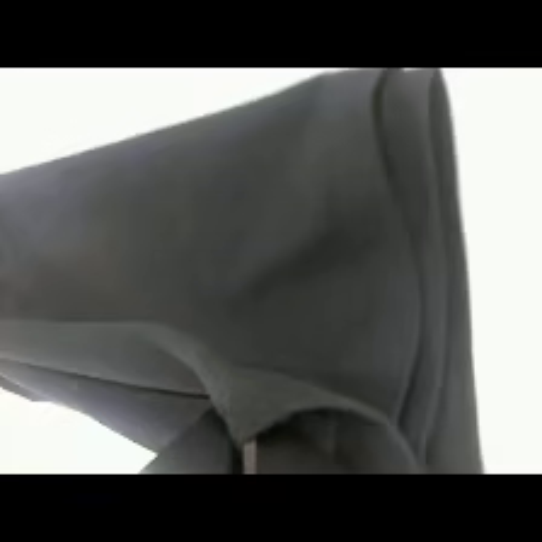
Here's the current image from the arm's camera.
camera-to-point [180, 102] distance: 26.6 centimeters
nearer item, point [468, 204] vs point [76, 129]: point [468, 204]
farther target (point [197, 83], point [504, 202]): point [197, 83]
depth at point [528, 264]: 18.1 centimeters
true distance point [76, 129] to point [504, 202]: 24.8 centimeters
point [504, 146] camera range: 17.6 centimeters
